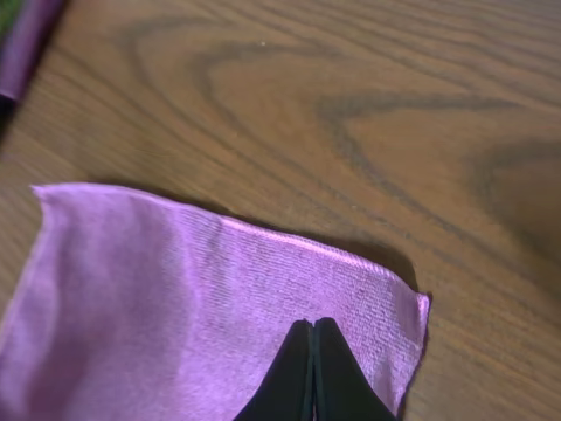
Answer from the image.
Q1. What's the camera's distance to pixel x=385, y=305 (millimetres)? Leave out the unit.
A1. 191

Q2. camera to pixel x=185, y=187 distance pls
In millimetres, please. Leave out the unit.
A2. 260

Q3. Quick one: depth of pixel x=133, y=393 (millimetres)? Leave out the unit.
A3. 243

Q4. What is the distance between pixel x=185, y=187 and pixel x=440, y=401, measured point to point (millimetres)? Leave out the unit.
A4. 195

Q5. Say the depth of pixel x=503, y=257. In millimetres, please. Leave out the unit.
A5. 175

